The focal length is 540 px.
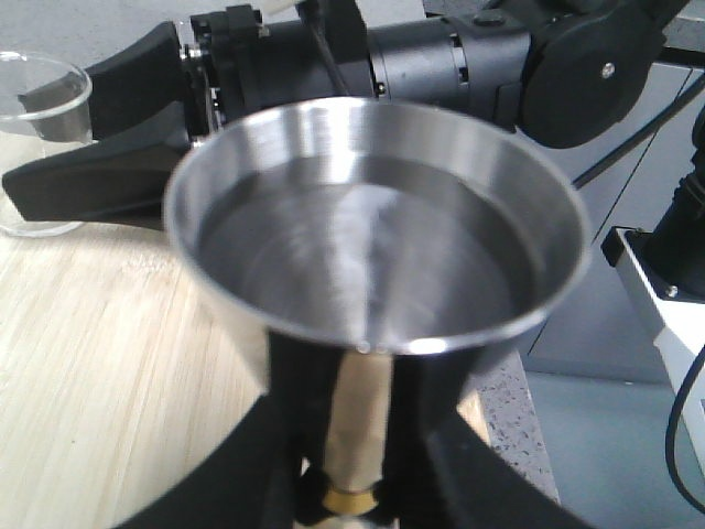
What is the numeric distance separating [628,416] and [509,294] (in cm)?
134.7

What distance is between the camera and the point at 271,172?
8.5 centimetres

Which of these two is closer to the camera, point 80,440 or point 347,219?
point 347,219

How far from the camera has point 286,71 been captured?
0.678ft

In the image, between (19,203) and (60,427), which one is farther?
(19,203)

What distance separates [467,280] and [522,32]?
167 millimetres

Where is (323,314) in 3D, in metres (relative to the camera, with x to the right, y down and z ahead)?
(-0.005, 0.012, 0.090)

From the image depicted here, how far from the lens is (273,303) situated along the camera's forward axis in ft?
0.281

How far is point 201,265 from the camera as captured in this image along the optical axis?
0.073 metres

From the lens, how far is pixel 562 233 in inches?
3.13

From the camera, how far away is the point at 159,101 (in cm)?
24.5

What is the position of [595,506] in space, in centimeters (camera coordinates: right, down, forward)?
(47.2, 51.4, 106.9)

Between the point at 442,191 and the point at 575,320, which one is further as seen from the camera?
the point at 575,320

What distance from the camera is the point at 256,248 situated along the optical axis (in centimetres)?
8.5

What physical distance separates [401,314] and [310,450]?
0.090 ft

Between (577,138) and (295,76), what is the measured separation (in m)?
0.131

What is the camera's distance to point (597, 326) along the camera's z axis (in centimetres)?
113.7
